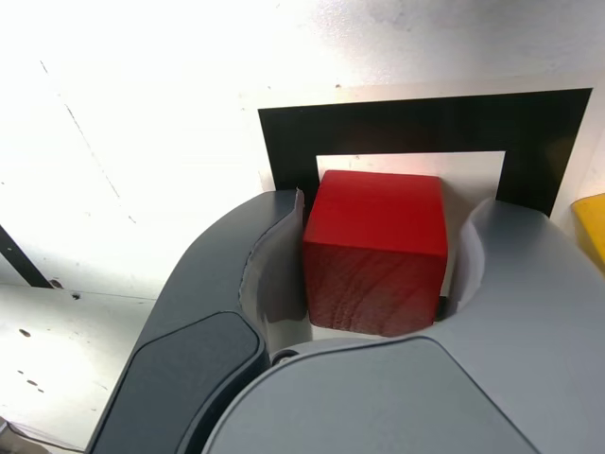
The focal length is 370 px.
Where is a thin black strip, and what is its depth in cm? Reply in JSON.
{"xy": [34, 276], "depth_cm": 23.5}
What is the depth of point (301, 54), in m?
0.111
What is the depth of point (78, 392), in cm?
35.9
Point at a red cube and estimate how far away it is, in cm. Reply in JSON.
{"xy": [374, 241], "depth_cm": 10.3}
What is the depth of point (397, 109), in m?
0.115
